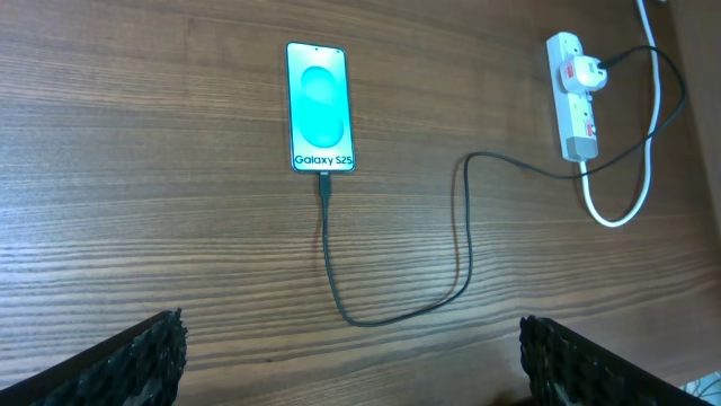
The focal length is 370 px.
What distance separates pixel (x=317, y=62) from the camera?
0.40 metres
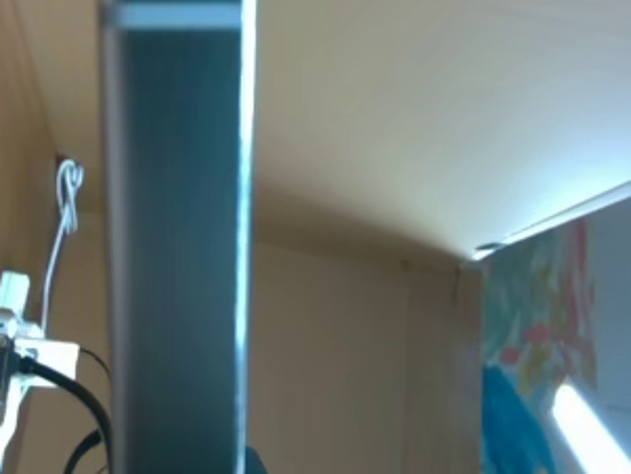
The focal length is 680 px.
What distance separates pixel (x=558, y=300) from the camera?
3.16 metres
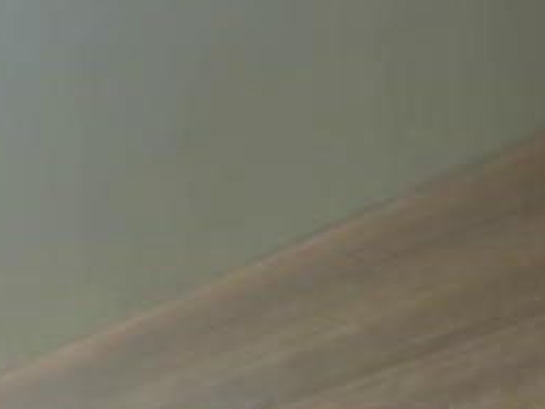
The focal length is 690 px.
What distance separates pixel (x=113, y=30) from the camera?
0.59 metres
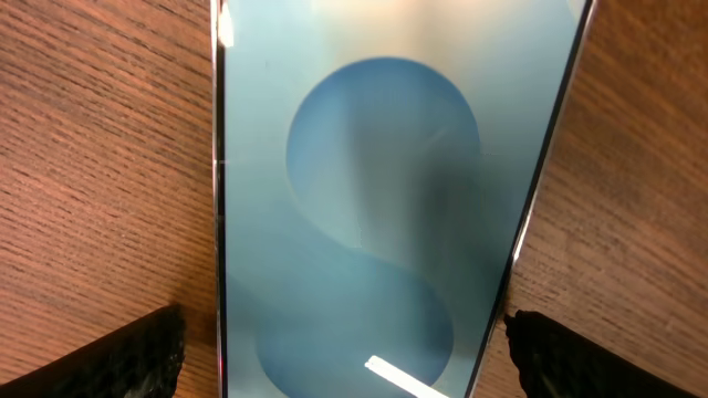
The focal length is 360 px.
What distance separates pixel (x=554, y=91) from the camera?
0.08 metres
